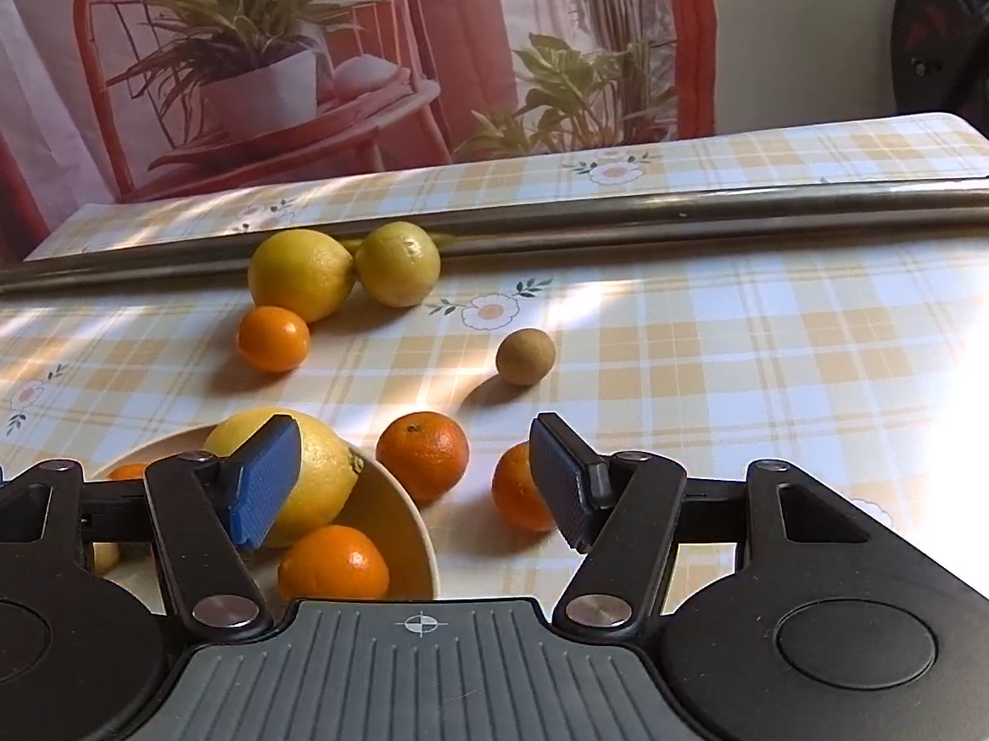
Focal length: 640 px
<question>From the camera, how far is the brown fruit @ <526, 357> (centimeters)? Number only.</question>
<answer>28.0</answer>
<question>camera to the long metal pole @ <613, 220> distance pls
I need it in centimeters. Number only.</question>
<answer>34.5</answer>
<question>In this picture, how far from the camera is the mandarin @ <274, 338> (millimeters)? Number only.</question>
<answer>327</answer>
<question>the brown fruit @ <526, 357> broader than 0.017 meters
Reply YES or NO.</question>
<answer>YES</answer>
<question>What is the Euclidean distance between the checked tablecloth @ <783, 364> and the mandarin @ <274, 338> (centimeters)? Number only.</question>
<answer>25.4</answer>
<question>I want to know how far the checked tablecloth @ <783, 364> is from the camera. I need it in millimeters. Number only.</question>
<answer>254</answer>
